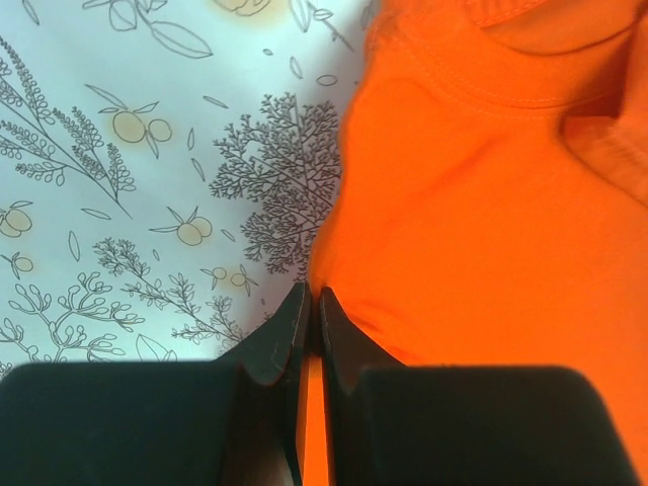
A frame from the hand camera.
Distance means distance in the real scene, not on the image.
How much distance lies between point <30, 217> and point <181, 137>, point to point? No need to be exact. -> 7 cm.
how far is it point <150, 64> to point <178, 354>
No need to be exact. -> 13 cm.
What's the camera's distance to point <178, 354>? No need to be exact. -> 20 cm.
Given point <150, 64> and point <360, 415>, return the one closer to the camera. -> Point <360, 415>.
How far back from the lens is point <461, 64>? No need to be exact. -> 15 cm.
what is distance of point <30, 217> to the camera
No need to be exact. -> 16 cm.
Report the point-to-point distance between point <461, 64> and point <360, 415>. No need to be exact. -> 15 cm.
Tell me the distance between the camera and point <181, 137>. No need to be exact. -> 15 cm.
